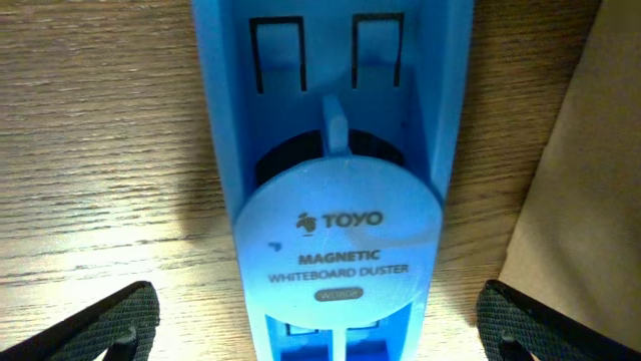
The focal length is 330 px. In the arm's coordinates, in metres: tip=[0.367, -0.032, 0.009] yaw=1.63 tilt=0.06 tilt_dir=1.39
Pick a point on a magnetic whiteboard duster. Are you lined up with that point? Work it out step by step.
Magnetic whiteboard duster: at (341, 231)
Spot straight below the gripper: (318, 296)
Error right in the image ≈ 0.006 m
Error up in the image ≈ 0.028 m
Image right, in the arm's axes = (cos(yaw), sin(yaw)) = (cos(1.63), sin(1.63)) = (-0.059, 0.998)
Image up, in the arm's axes = (-sin(yaw), cos(yaw)) = (-0.998, -0.059)
Move = error right * image right + error up * image up = 0.006 * (-0.059, 0.998) + 0.028 * (-0.998, -0.059) = (-0.028, 0.004) m
Target = tip + move = (0.367, -0.032) + (-0.028, 0.004) = (0.339, -0.028) m
Distance to move = sqrt((-0.028)^2 + 0.004^2) = 0.028 m
Lined up (within 0.02 m)? 0.028 >= 0.02, so no
